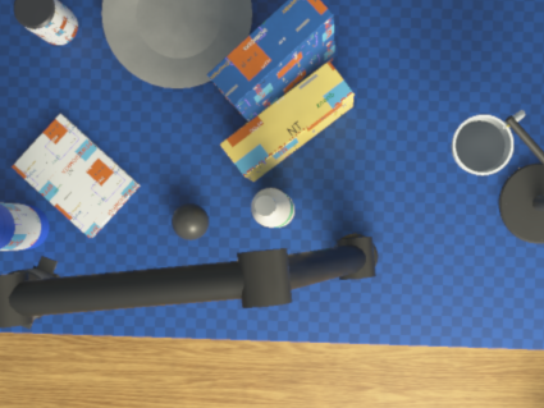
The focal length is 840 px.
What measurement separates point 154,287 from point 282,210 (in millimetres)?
335

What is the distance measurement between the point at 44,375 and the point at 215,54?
125.2 centimetres

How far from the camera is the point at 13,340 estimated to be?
7.663 feet

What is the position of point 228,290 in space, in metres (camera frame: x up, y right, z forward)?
(-0.101, -0.050, 0.973)

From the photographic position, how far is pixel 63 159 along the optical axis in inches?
57.52

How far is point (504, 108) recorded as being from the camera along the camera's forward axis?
1417 mm

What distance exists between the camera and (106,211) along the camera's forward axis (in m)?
1.45

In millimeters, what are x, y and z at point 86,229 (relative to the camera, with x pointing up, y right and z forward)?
(-44, -314, 1454)

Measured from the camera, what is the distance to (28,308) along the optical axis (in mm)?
1041

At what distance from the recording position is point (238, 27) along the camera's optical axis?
1.45 meters

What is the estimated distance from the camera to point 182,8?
4.802 feet

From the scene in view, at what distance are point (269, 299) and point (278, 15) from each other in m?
0.42

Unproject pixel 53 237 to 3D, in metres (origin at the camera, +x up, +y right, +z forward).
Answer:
(-0.058, -0.374, 1.474)

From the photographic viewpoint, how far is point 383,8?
1440 millimetres

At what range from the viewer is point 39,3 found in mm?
1362
